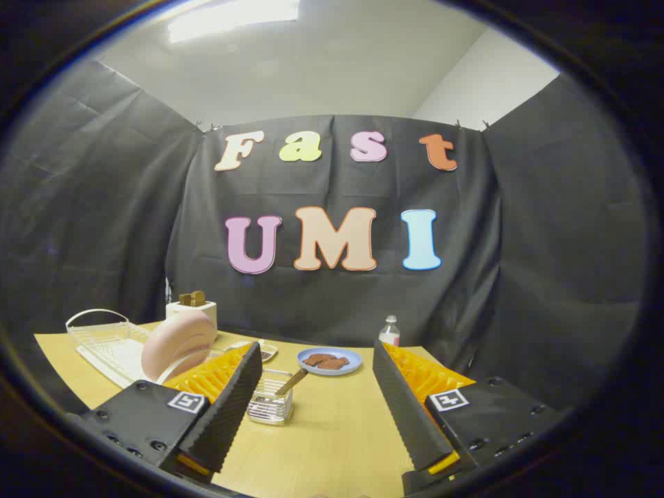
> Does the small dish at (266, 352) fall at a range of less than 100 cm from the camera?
yes
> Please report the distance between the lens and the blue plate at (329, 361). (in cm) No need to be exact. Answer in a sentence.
Looking through the camera, the blue plate at (329, 361) is about 58 cm away.
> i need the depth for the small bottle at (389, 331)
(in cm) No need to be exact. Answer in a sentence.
Measured from the camera, the small bottle at (389, 331) is 58 cm away.
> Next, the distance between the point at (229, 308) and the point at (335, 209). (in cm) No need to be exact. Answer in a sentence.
Going straight from the point at (229, 308) to the point at (335, 209) covers 74 cm.
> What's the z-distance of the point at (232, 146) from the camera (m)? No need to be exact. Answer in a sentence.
From where the picture was taken, the point at (232, 146) is about 1.17 m away.
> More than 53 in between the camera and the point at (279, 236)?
no
